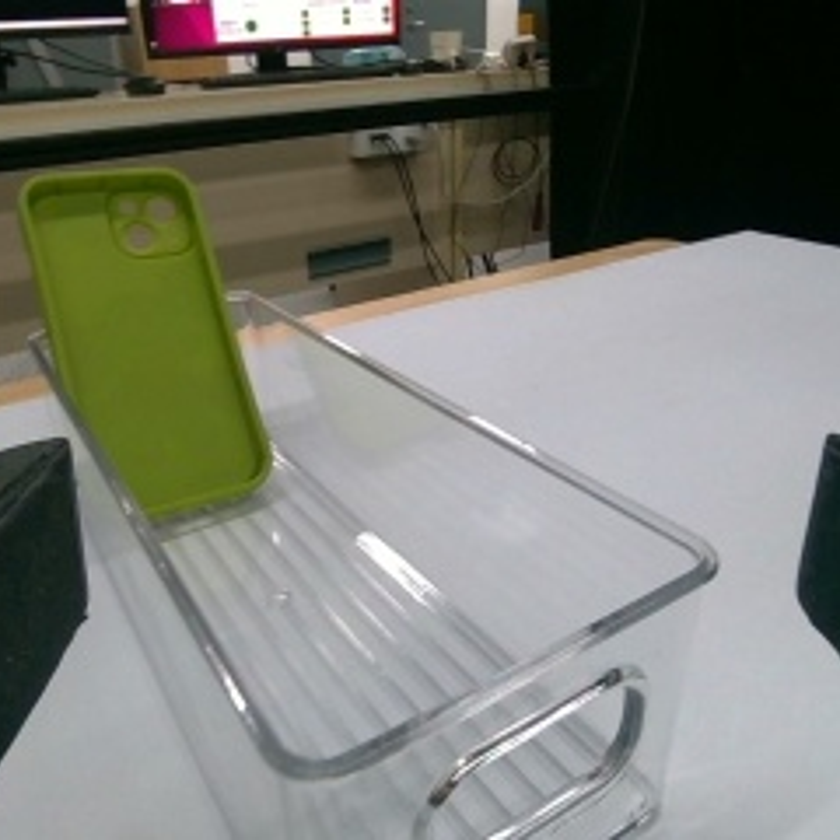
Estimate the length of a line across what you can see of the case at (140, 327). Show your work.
Real size ≈ 15.4 cm
Endpoints: (93, 171), (195, 510)
Apparent size = √((195 − 93)² + (510 − 171)²) = 354 px
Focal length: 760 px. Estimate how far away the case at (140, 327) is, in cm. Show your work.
Distance from the camera = focal length × real size ÷ apparent size = 760 × 15.4 ÷ 354 = 33.1 cm
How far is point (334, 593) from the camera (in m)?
0.264
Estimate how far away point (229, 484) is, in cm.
31.8
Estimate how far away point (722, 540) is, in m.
0.283
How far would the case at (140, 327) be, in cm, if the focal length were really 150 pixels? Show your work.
Distance from the camera = focal length × real size ÷ apparent size = 150 × 15.4 ÷ 354 = 6.5 cm
